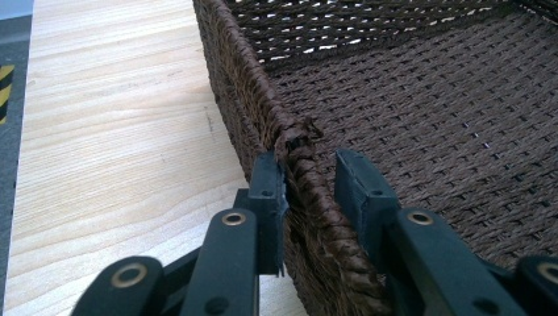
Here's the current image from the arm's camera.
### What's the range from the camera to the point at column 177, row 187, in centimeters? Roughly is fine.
21cm

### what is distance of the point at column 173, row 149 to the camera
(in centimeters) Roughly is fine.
23cm

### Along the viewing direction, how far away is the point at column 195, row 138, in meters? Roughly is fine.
0.24m

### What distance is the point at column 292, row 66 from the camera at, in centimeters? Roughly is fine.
26cm

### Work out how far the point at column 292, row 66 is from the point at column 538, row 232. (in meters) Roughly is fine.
0.21m

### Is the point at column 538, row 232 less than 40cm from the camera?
yes

